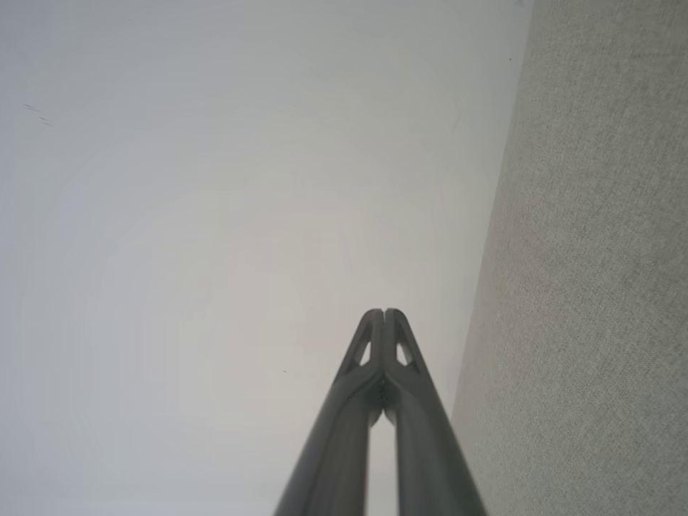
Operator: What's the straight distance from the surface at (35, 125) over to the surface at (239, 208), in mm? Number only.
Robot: 291
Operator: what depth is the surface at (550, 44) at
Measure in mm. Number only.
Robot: 253
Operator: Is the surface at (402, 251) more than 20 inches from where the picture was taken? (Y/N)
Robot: Y
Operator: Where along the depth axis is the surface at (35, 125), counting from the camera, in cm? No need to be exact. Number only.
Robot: 54
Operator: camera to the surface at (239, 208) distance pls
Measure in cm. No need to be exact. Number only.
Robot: 61
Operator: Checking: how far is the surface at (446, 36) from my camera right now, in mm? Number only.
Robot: 494
